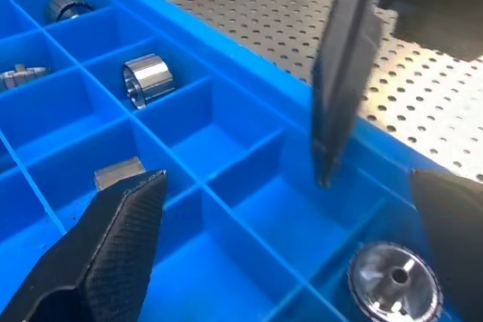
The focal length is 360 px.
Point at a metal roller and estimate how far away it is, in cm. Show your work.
Location: (147, 76)
Opposite edges: (127, 89), (167, 67)
Size in the image = √((167 − 127)² + (89 − 67)²) = 46 px
Physical size ≈ 2.8 cm
Depth = focal length × physical size / size in the image = 360 × 2.8 / 46 = 21.9 cm
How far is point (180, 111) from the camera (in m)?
0.201
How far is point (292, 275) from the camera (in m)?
0.128
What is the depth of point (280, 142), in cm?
17.8
